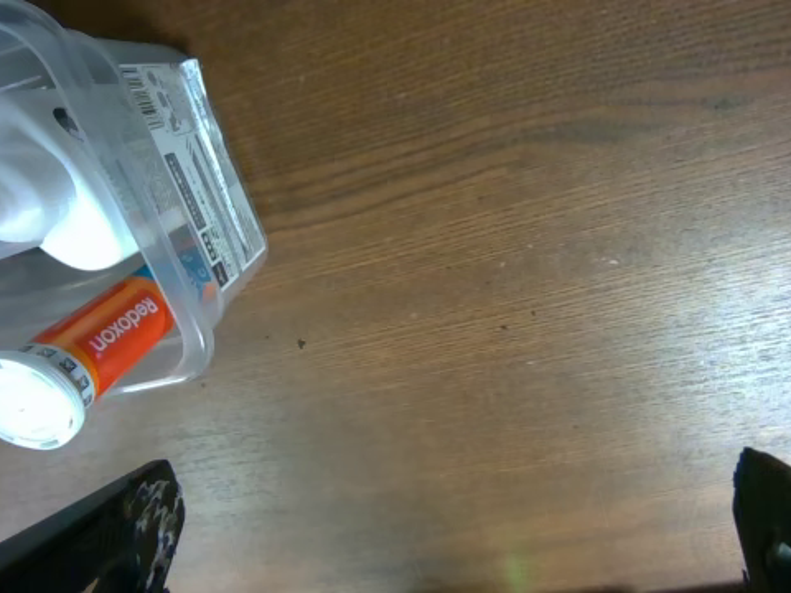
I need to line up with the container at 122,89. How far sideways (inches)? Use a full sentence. The left/right gap between the gripper fingers and the container at 122,89 measures 4.3 inches left.
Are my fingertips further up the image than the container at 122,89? No.
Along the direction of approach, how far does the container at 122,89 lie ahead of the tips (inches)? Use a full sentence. Measured along the approach axis, the fingertips are short of the container at 122,89 by 5.0 inches.
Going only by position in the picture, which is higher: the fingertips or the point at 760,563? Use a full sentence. In the picture, the fingertips appear higher than the point at 760,563.
